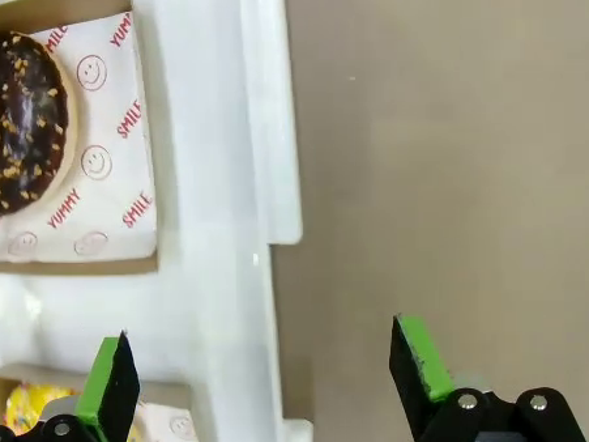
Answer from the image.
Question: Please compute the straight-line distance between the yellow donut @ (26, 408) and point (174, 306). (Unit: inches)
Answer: Around 5 in

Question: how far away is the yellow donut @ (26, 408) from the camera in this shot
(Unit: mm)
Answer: Around 231 mm

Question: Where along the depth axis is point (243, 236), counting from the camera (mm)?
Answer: Around 225 mm

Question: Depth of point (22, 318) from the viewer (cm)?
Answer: Around 25 cm

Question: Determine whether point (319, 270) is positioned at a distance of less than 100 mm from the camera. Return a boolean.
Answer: False

